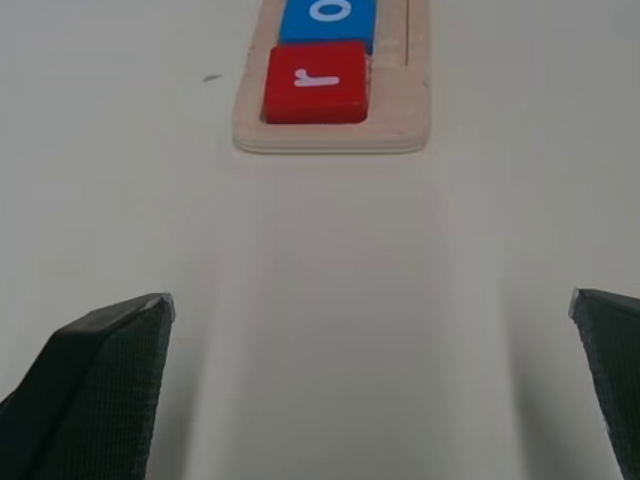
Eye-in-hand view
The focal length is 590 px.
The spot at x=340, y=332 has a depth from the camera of 145 mm.
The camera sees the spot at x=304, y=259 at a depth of 159 mm.
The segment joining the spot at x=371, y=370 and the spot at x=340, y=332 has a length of 12 mm.
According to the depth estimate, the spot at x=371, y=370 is 139 mm from the camera.
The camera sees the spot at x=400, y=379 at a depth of 137 mm.
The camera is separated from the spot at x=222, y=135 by 188 mm.
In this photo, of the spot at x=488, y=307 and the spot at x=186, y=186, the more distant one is the spot at x=186, y=186.
